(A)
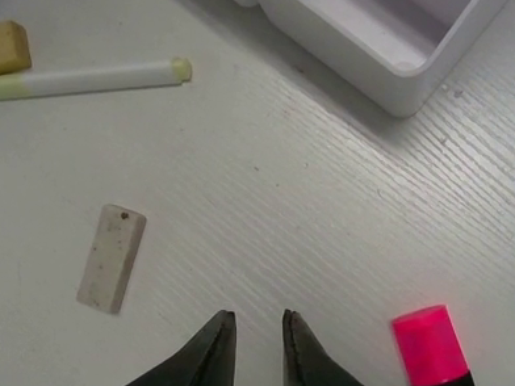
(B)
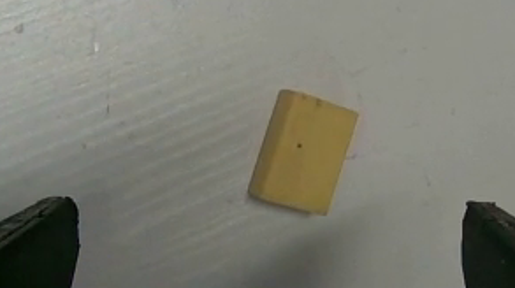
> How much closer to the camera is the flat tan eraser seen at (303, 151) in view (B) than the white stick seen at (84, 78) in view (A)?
7.7 centimeters
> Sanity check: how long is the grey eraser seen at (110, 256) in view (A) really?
5.4 centimeters
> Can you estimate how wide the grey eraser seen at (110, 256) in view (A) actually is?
2.3 centimeters
